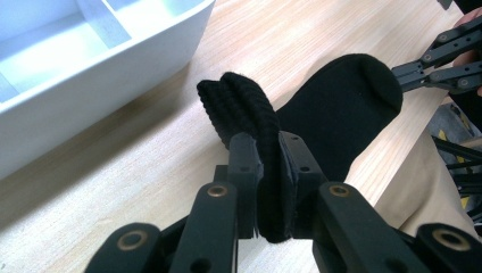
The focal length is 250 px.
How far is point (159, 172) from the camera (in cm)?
17.0
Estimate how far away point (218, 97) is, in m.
0.148
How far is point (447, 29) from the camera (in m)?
0.347
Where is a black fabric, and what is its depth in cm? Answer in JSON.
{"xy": [346, 105], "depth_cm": 22.7}
